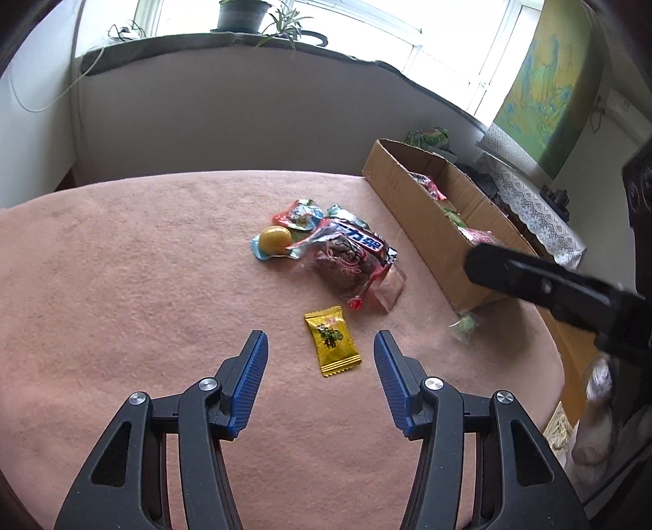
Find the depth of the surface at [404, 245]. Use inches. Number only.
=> 10.6
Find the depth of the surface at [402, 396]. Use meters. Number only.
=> 0.075
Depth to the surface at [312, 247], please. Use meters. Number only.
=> 0.193
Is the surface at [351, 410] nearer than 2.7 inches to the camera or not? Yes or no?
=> No
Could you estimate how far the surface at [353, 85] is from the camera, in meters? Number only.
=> 0.592
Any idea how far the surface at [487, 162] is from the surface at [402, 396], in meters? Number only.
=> 1.338
